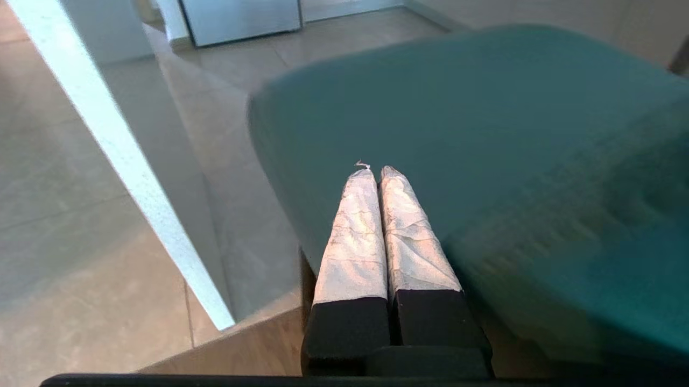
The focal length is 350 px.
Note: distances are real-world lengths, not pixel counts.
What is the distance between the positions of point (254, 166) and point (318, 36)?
1180 mm

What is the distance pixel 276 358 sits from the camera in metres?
0.754

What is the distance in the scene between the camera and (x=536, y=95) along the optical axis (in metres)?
0.315

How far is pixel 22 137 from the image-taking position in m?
1.326

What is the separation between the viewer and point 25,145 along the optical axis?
1.291 m

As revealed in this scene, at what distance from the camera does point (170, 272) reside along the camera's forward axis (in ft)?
3.007

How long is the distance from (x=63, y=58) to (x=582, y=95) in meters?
0.509

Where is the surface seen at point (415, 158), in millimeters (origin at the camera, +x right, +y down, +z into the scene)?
(50, -30, 253)

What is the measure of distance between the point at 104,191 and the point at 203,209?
479 mm

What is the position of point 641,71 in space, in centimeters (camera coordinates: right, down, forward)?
(29.8, -13.2, 34.9)

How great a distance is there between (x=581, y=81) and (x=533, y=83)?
1.85 inches

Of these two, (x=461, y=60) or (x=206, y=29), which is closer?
(x=461, y=60)

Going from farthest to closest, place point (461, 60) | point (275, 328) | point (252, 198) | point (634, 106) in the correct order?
1. point (252, 198)
2. point (275, 328)
3. point (461, 60)
4. point (634, 106)

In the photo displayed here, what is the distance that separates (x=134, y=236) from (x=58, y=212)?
294 millimetres

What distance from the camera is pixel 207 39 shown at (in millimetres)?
1813

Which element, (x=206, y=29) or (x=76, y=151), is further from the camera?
(x=206, y=29)

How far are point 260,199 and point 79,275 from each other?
514 mm

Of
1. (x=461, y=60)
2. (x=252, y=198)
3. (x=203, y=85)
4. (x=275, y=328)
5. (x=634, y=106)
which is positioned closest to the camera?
(x=634, y=106)

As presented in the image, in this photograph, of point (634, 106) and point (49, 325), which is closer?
point (634, 106)

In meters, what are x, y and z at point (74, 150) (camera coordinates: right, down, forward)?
(-1.017, -0.189, 1.271)

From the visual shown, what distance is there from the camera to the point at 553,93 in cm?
31.9

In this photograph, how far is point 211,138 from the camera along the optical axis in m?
1.315

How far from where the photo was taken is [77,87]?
373 mm
